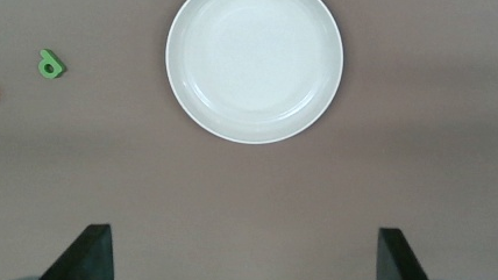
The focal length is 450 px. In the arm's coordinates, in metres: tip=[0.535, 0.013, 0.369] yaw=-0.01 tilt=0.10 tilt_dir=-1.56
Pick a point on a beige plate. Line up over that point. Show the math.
Beige plate: at (255, 57)
Going straight down, the gripper lands at: (265, 57)
Error right in the picture ~ -0.012 m
Error up in the picture ~ 0.002 m
Picture right, in the arm's axes = (cos(yaw), sin(yaw)) = (cos(-0.01), sin(-0.01)) = (1.000, -0.010)
Picture up, in the arm's axes = (-sin(yaw), cos(yaw)) = (0.010, 1.000)
Move = error right * picture right + error up * picture up = -0.012 * (1.000, -0.010) + 0.002 * (0.010, 1.000) = (-0.012, 0.002) m
Goal = tip + move = (0.535, 0.013) + (-0.012, 0.002) = (0.523, 0.015) m
Length of the move = sqrt((-0.012)**2 + 0.002**2) = 0.012 m
Lined up to begin with (within 0.02 m)? 0.012 < 0.02, so yes
